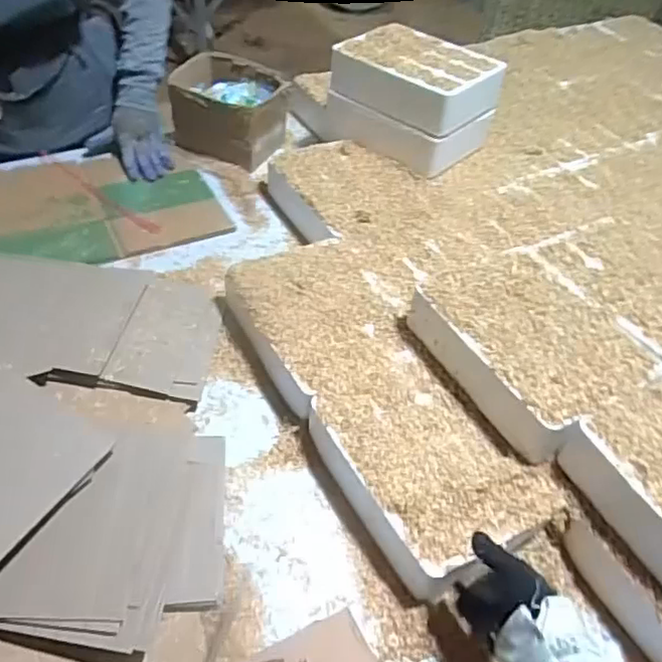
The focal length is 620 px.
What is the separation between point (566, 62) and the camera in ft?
4.956

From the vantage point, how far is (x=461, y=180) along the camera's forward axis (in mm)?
1072

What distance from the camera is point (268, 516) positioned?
2.230 ft

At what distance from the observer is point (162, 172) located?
1113mm

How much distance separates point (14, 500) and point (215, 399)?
256 mm

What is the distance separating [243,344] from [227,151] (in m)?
0.478

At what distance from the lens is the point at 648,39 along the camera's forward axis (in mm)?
1696

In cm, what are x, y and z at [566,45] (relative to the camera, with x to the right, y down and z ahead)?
(60.3, -72.9, 158.5)

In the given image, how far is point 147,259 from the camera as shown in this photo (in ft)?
3.120

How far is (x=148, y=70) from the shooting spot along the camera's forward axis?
1.116 metres

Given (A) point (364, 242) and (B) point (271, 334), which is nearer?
(B) point (271, 334)

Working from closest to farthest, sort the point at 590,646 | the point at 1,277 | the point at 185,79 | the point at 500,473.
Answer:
the point at 590,646, the point at 500,473, the point at 1,277, the point at 185,79

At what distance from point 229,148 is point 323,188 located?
24.7 centimetres

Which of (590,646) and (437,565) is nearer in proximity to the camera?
(590,646)

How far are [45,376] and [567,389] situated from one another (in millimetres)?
584

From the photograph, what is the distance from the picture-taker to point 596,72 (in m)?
1.474

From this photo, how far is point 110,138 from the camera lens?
3.721 feet

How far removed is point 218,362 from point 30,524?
30.1cm

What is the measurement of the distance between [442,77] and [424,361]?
0.518 meters

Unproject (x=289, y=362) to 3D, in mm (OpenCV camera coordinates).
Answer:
(-50, 38, 740)

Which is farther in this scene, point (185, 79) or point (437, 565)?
point (185, 79)

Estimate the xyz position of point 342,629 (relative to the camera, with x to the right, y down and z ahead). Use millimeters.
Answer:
(10, 258, 535)

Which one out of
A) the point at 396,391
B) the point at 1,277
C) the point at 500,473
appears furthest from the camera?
the point at 1,277
